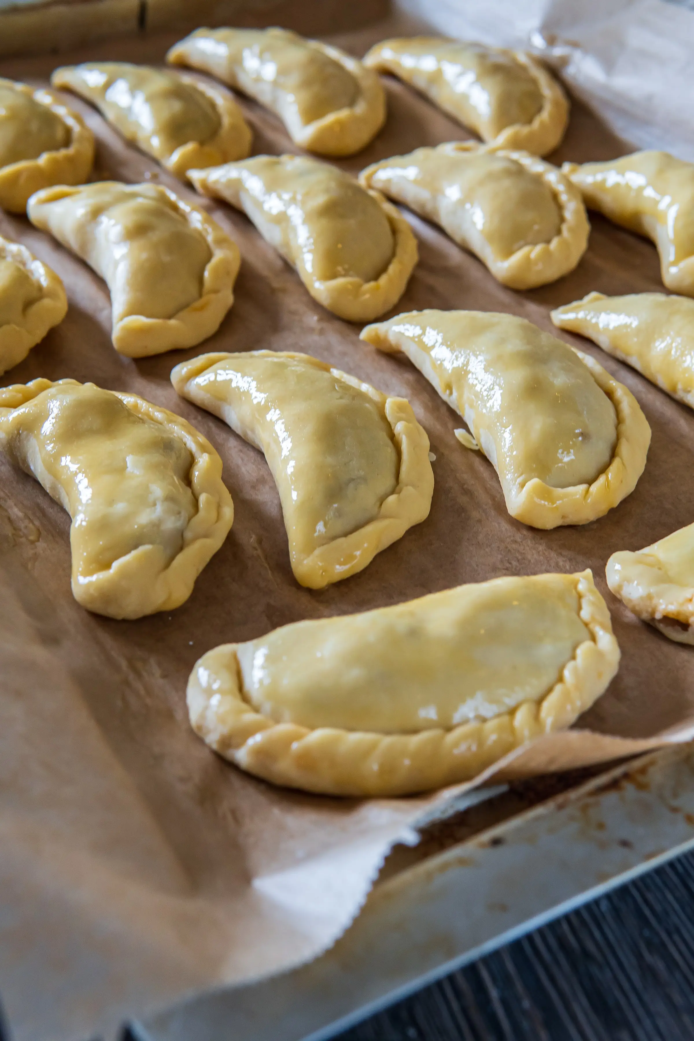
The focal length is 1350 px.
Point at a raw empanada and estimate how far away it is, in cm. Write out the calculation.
Location: (409, 687)
Edge pixels: (197, 731), (615, 640)
Span in the image = sqrt((615 - 197)**2 + (731 - 640)**2) = 428 px
True span ~ 12.0 cm
Depth = focal length * true span / span in the image = 1350 * 12.0 / 428 = 37.9 cm
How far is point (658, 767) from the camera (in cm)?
36.9
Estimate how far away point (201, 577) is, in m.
0.431
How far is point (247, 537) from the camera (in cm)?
44.6
